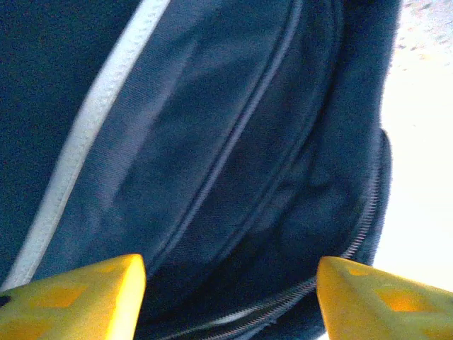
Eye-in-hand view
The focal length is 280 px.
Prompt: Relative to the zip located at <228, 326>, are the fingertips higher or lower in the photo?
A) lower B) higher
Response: B)

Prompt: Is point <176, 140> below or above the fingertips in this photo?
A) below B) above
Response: B)

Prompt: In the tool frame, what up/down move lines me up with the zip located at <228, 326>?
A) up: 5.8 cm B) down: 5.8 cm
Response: B)

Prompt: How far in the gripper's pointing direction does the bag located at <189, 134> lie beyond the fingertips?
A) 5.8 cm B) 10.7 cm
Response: A)

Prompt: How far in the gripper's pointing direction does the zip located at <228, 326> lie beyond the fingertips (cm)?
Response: 1.8 cm.

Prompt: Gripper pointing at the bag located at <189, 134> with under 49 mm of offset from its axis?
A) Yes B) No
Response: A)

